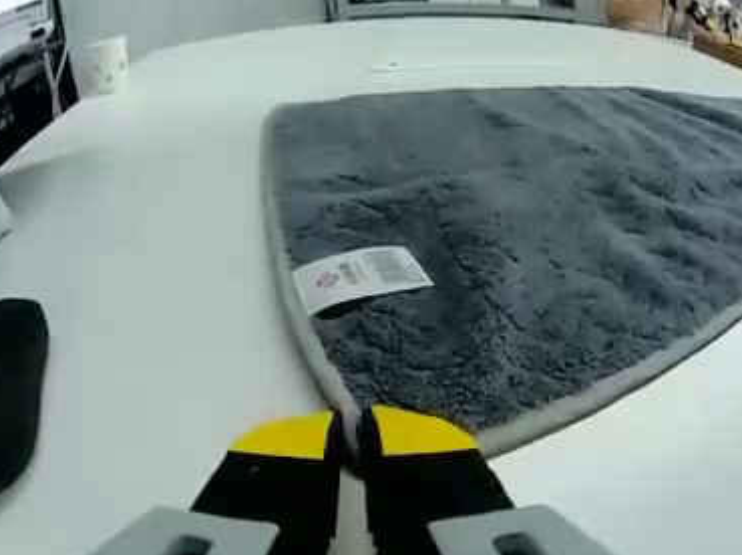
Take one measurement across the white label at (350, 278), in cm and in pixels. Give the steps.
Actual span ≈ 4.9 cm
Edge pixels: (298, 292), (417, 262)
Apparent span = √((417 - 298)² + (292 - 262)²) = 123 px
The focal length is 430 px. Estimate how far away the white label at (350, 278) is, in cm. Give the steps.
Distance from the camera = focal length · actual span / apparent span = 430 · 4.9 / 123 = 17.1 cm
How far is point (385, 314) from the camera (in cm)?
14.8
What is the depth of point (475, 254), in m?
0.173
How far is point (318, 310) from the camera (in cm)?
15.5
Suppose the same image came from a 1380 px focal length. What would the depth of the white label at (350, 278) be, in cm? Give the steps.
Distance from the camera = focal length · actual span / apparent span = 1380 · 4.9 / 123 = 55.0 cm
